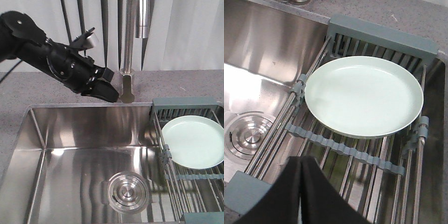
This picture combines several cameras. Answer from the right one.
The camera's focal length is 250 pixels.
In the real scene, the pale mint-green plate @ (364, 95) and the round drain cover @ (246, 135) are separated by 25.8 cm, point to point.
The real width of the pale mint-green plate @ (364, 95) is roughly 17.6 cm.
The round drain cover @ (246, 135) lies at roughly 52.4 cm from the camera.
Seen from the camera, the pale mint-green plate @ (364, 95) lies at a depth of 41.1 cm.
